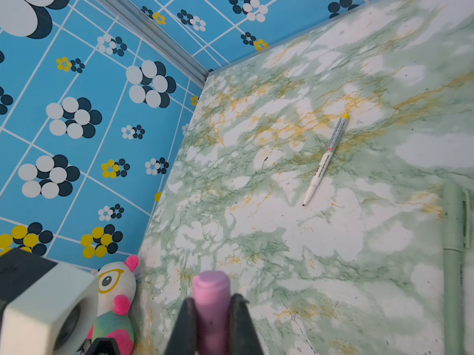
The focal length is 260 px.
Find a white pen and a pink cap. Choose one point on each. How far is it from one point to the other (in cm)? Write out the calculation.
White pen: pixel (345, 117), depth ≈ 34.9 cm
Pink cap: pixel (211, 284), depth ≈ 8.5 cm
Difference in the image plane ≈ 20.6 cm
Depth difference = 34.9 − 8.5 = 26.4 cm
Total distance = √(difference in the image plane² + depth difference²) = √(20.6² + 26.4²) = 33.5 cm
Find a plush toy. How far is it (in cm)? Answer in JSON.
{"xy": [116, 278], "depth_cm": 53.9}
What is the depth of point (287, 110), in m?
0.45
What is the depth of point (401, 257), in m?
0.25
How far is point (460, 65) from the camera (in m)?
0.28
